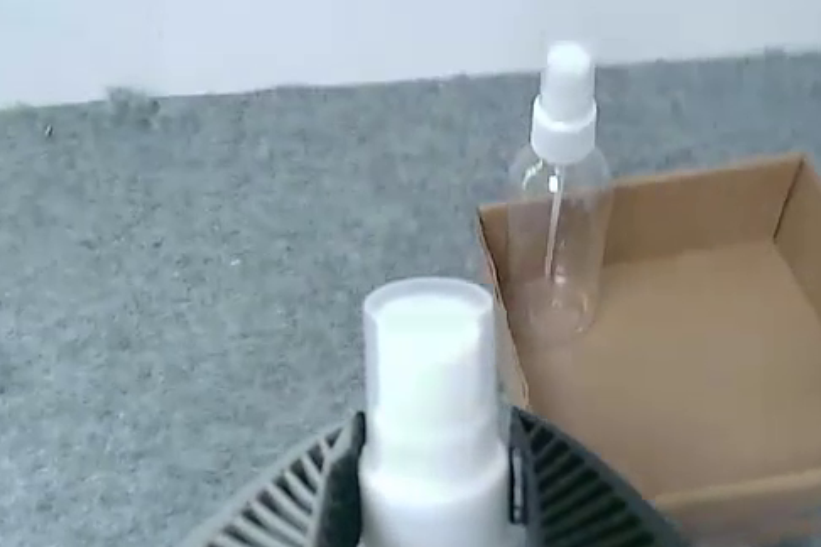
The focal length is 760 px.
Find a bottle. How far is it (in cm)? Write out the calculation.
Pixel: (561, 183)
Edges: (511, 189), (612, 196)
Size in pixels = sqrt((612 - 511)^2 + (196 - 189)^2) = 101 px
Physical size: about 4.6 cm
Distance from the camera = focal length * physical size / size in pixels = 760 * 4.6 / 101 = 34.6 cm
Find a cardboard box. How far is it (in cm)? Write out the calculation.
Pixel: (757, 377)
Edges: (704, 171), (776, 540)
Size in pixels = sqrt((776 - 704)^2 + (540 - 171)^2) = 376 px
Physical size: about 18.8 cm
Distance from the camera = focal length * physical size / size in pixels = 760 * 18.8 / 376 = 38.0 cm
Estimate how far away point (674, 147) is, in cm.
48.9
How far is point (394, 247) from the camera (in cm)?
44.6
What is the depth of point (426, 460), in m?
0.116
